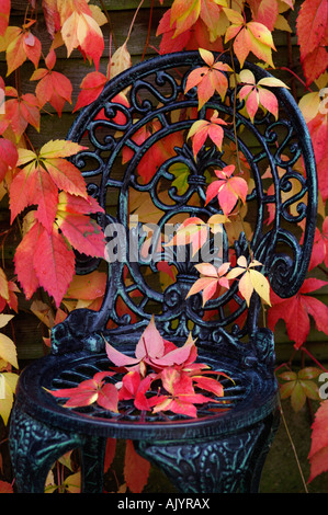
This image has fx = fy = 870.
Range to the chair seat? Tell me briefly. -> Somewhere near 1.26 meters.
What is the maximum extent of the chair seat? Answer in a sentence. -> It's about 0.39 meters long.
